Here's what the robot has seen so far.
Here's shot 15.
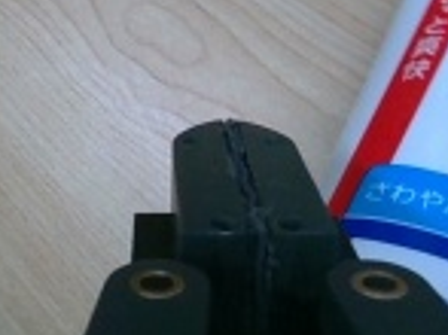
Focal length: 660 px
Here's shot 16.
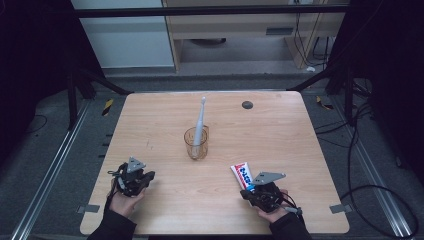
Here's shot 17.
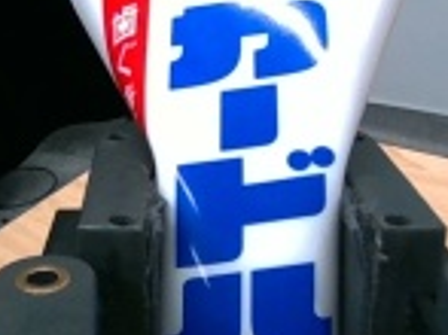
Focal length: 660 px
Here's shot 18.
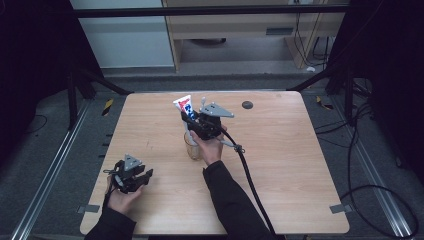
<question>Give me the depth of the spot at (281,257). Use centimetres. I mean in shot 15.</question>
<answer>Approx. 8.1 cm.</answer>
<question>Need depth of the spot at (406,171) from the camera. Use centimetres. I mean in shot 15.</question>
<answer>Approx. 11.8 cm.</answer>
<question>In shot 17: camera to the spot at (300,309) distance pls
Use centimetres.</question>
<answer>Approx. 8.5 cm.</answer>
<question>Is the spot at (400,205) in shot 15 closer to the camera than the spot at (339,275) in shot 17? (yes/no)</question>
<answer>No.</answer>
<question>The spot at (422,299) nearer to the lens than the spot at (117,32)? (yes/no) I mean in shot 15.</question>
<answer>Yes.</answer>
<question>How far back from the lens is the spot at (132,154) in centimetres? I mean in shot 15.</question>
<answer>Approx. 14.8 cm.</answer>
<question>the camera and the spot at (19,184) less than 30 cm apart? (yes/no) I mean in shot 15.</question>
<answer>Yes.</answer>
